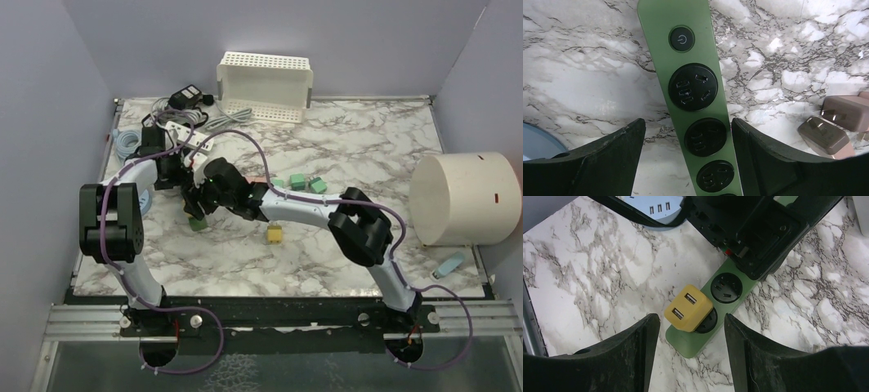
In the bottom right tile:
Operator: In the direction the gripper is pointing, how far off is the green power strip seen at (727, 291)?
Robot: Roughly 5.3 cm ahead of the tips.
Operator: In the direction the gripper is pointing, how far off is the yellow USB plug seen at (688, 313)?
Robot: Roughly 1.2 cm ahead of the tips.
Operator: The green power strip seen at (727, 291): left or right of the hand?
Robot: Looks like right.
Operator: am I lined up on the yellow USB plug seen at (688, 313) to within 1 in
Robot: Yes
